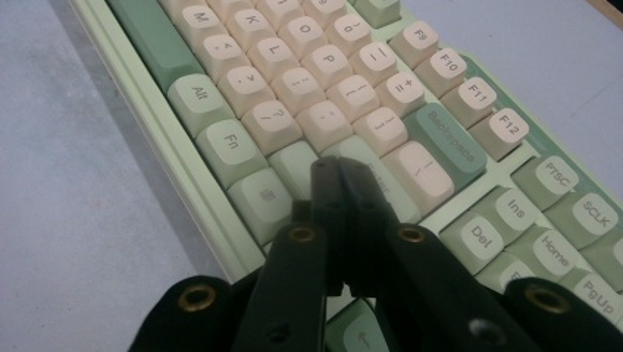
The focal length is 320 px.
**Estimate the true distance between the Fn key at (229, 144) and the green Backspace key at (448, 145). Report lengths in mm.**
Estimated: 84mm.

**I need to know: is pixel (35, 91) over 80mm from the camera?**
yes

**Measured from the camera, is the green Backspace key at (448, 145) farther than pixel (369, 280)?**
yes

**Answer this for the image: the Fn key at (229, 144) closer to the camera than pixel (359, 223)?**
no

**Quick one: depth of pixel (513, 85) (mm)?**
Estimated at 213mm.

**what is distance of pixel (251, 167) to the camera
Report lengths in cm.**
Its depth is about 10.9cm.

